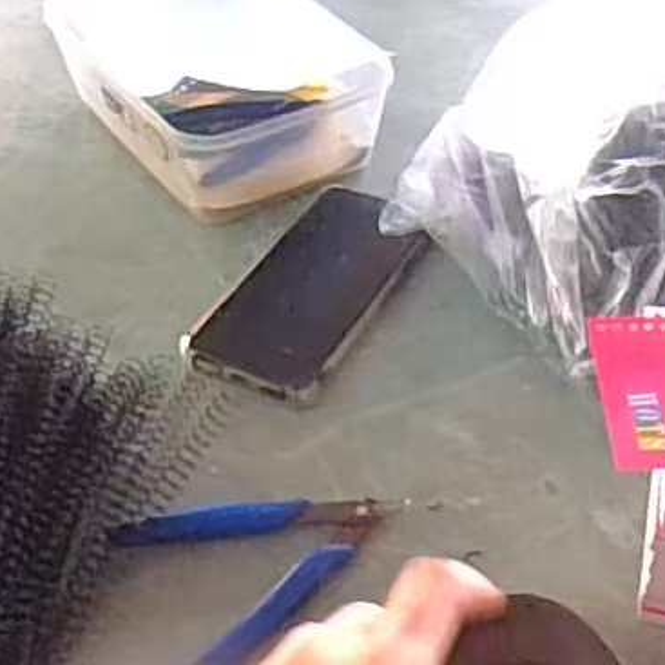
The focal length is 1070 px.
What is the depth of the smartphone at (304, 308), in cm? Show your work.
Opposite edges: (385, 199), (222, 378)
Real size across the view ≈ 13.8 cm
Apparent size = sqrt((385 - 222)^2 + (378 - 199)^2) = 242 px
Depth = focal length * real size / apparent size = 1070 * 13.8 / 242 = 61.0 cm
